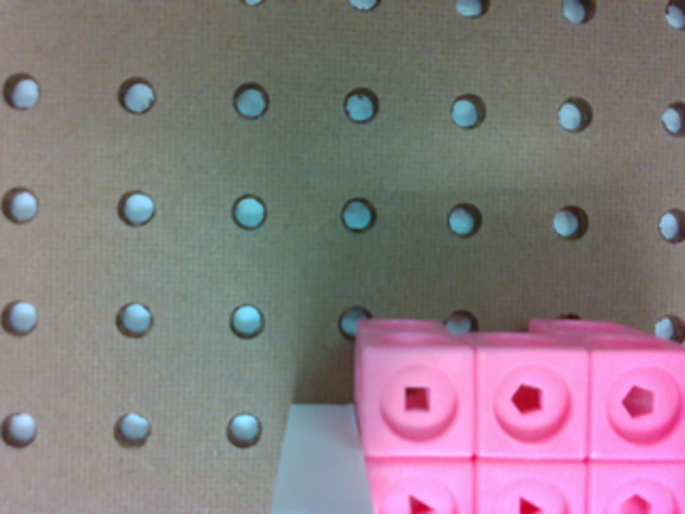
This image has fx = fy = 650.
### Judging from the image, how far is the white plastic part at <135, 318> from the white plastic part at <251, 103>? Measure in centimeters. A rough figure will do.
6 cm

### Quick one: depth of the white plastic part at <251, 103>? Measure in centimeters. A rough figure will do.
15 cm

